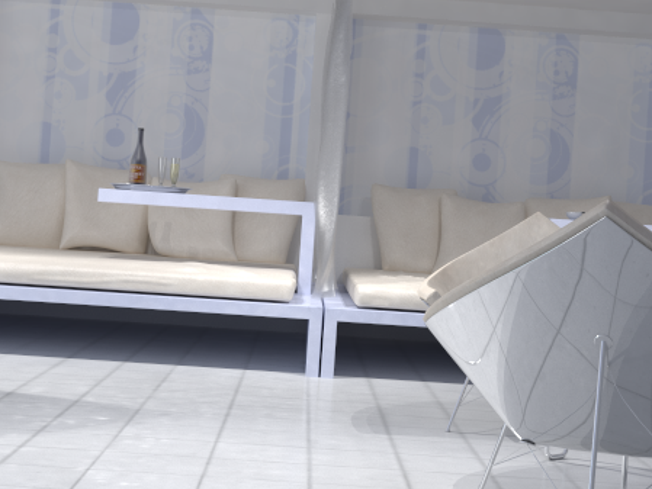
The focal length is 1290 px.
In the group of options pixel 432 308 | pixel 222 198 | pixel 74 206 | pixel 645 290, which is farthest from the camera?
pixel 74 206

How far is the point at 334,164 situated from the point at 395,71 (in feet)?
7.33

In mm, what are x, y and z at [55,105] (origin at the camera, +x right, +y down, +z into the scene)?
(-1613, -834, 7671)

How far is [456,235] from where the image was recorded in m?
7.31

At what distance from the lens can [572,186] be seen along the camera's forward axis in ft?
25.4

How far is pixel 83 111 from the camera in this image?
7.68 m

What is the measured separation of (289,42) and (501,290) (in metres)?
5.16

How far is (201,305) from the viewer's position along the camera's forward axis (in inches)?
216

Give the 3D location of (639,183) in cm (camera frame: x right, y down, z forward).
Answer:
(189, -37, 773)

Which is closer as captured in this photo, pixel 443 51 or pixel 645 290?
pixel 645 290

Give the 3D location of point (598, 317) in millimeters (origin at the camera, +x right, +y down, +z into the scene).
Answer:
(562, 149, 2656)

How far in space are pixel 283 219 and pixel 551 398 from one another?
184 inches

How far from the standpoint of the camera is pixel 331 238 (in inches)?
219

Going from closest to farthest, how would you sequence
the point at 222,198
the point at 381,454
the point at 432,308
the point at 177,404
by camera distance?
the point at 432,308
the point at 381,454
the point at 177,404
the point at 222,198

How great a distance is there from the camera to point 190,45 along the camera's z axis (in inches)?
302

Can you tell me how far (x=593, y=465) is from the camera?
103 inches

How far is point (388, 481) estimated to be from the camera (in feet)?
11.3

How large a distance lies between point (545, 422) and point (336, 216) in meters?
2.82

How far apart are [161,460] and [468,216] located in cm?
413

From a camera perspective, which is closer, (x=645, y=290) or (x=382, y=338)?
(x=645, y=290)

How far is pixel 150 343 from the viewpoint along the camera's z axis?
6.42 metres

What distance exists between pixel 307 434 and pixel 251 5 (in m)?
3.97

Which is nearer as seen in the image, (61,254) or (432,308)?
(432,308)
